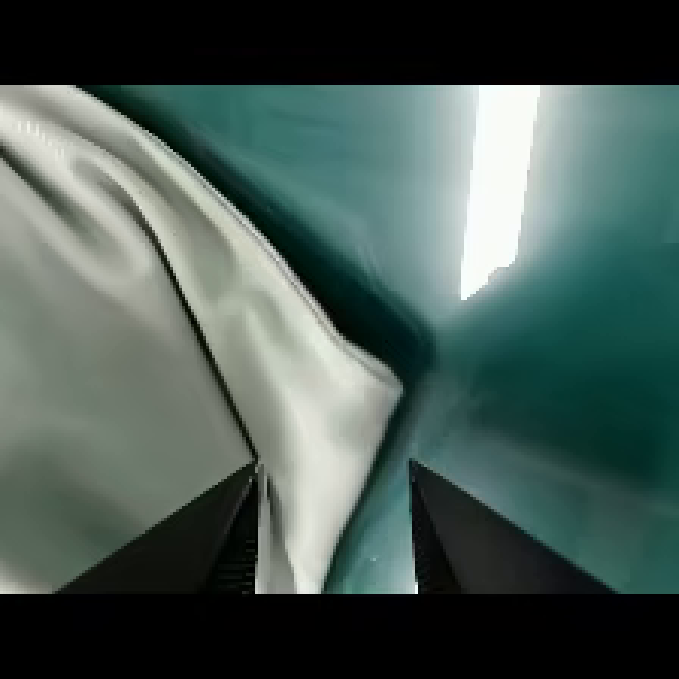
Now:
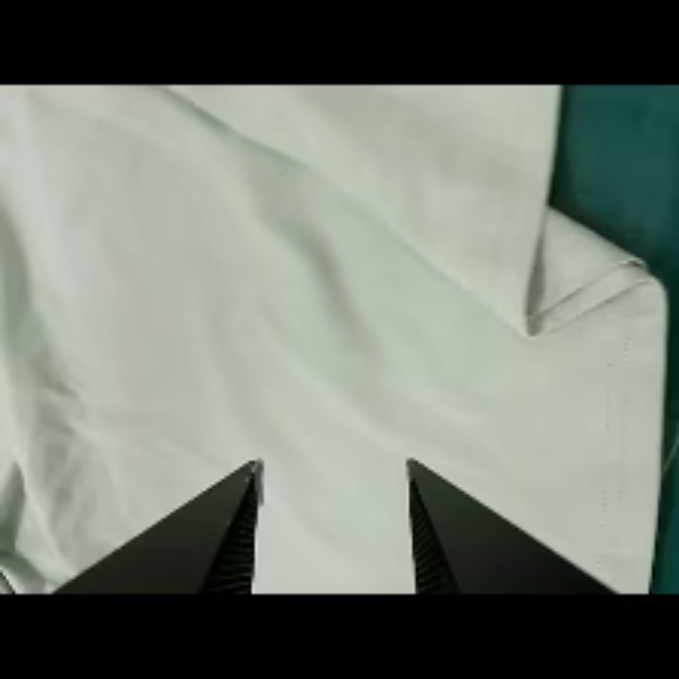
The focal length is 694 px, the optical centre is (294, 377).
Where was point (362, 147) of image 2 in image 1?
out of view
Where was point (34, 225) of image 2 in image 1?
out of view
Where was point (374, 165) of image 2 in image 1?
out of view
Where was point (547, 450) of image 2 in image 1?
out of view
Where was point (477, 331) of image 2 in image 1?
out of view
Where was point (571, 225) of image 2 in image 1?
out of view
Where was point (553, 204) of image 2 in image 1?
out of view
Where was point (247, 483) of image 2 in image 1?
on the gripper
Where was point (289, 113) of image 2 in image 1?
out of view
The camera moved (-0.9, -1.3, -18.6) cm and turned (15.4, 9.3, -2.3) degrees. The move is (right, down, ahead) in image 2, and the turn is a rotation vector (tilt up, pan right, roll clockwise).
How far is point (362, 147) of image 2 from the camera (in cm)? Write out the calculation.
Match in image 1: out of view, so can't triangulate
Depth: about 32.8 cm
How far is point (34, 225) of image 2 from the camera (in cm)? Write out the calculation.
Match in image 1: out of view, so can't triangulate
Depth: about 43.3 cm
